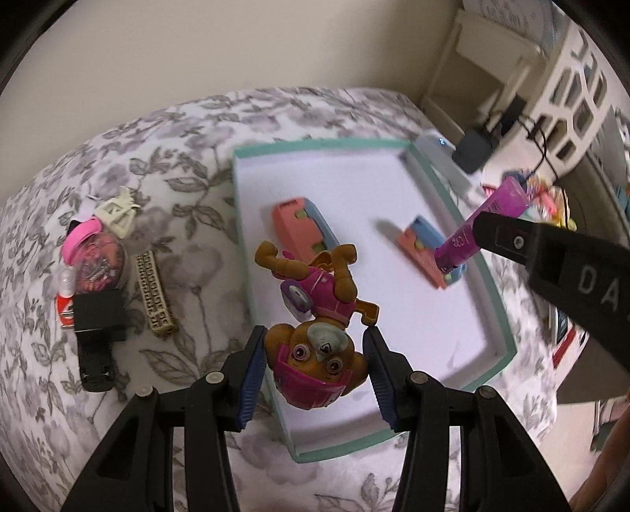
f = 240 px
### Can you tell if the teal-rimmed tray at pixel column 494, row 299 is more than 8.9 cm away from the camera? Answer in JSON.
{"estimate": true}

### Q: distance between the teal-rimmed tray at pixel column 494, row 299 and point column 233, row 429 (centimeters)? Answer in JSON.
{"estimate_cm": 25}

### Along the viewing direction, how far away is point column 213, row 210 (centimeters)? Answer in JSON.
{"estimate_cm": 23}

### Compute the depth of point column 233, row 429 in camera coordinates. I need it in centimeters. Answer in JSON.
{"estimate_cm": 6}

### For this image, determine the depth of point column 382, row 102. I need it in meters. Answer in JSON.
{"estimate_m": 0.37}

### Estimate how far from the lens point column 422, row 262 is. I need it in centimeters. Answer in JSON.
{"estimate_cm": 21}

